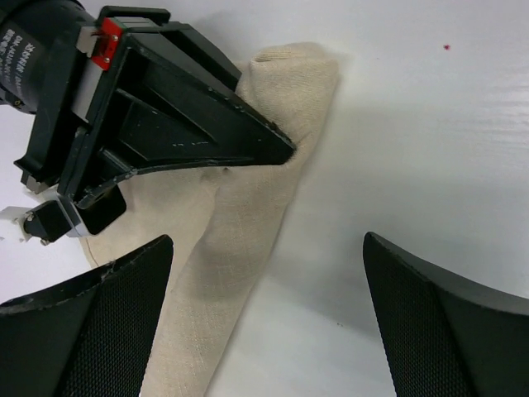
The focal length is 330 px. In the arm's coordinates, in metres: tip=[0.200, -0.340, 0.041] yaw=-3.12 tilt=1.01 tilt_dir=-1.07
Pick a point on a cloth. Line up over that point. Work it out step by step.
Cloth: pixel (221, 215)
Going straight down, the gripper lands at: (299, 233)
Gap right in the image ≈ -0.039 m
Gap up in the image ≈ 0.009 m
Image right, in the arm's axes = (cos(yaw), sin(yaw)) = (cos(-3.12), sin(-3.12)) = (-1.000, -0.022)
Image up, in the arm's axes = (-sin(yaw), cos(yaw)) = (0.022, -1.000)
Move = gap right × image right + gap up × image up = -0.039 × (-1.000, -0.022) + 0.009 × (0.022, -1.000) = (0.039, -0.008) m
Target = tip + move = (0.200, -0.340) + (0.039, -0.008) = (0.239, -0.348) m
Length of the move = √(0.039² + (-0.008)²) = 0.040 m
Lined up before the move (within 0.02 m)? 0.040 ≥ 0.02, so no
